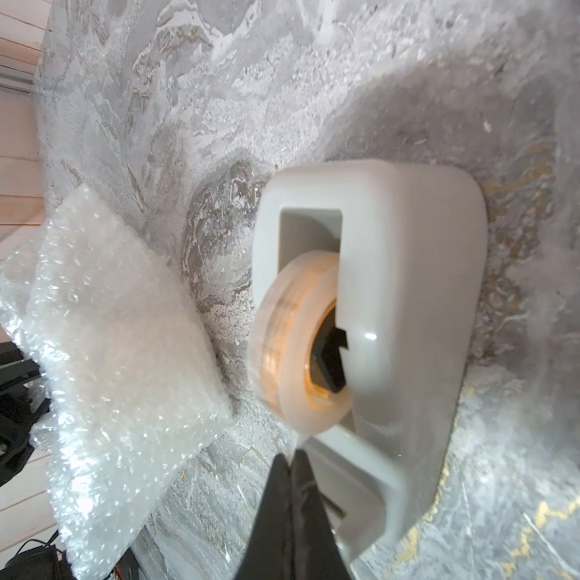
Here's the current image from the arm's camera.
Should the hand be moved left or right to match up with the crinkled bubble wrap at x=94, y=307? Looks like left.
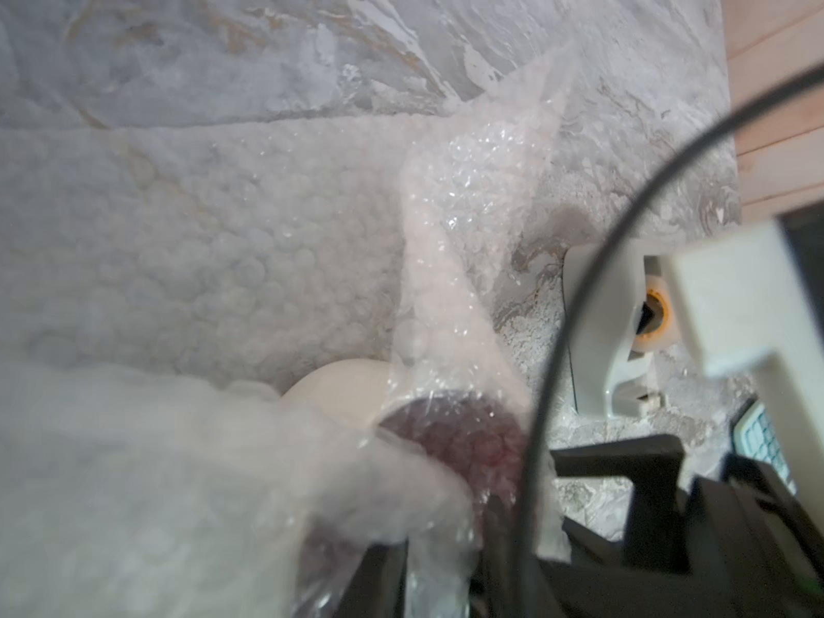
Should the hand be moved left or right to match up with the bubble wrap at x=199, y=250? Looks like left.
